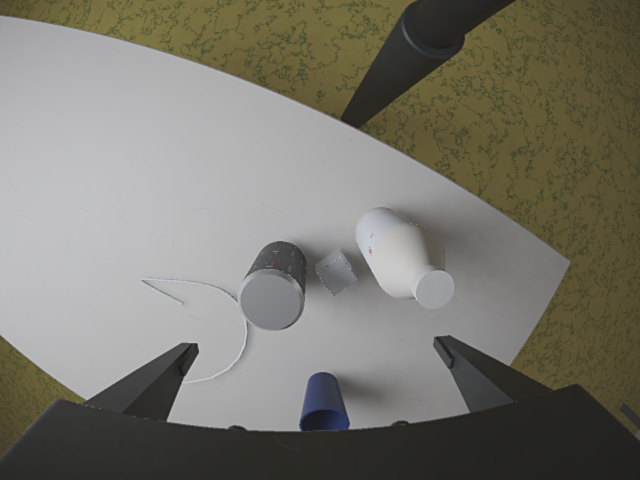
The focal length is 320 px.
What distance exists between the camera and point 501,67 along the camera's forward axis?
3.804 ft

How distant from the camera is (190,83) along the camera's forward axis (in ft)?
1.182

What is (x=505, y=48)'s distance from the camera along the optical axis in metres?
1.136

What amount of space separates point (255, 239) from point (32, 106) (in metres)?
0.458

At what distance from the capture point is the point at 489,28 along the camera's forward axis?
1.114 metres

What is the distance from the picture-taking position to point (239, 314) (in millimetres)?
433

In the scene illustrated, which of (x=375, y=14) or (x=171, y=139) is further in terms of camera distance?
(x=375, y=14)

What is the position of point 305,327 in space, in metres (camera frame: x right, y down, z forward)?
(-0.020, 0.123, 0.440)

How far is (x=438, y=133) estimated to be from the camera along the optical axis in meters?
1.232

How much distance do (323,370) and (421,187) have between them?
29.9 cm

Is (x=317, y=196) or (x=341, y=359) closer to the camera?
(x=317, y=196)

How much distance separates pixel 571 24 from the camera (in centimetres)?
108.1

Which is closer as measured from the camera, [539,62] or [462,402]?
[462,402]

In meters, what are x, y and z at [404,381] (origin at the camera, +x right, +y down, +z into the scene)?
(0.135, 0.226, 0.467)

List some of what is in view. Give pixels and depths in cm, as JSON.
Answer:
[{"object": "cup", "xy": [320, 399], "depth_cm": 38.5}, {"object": "can", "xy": [274, 287], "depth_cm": 29.5}, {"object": "bottle", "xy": [404, 257], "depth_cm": 24.8}, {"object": "block", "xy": [336, 272], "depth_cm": 38.3}]

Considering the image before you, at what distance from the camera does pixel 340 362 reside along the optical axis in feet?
1.492

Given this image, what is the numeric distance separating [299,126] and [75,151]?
1.123 ft

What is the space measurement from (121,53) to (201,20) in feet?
3.404
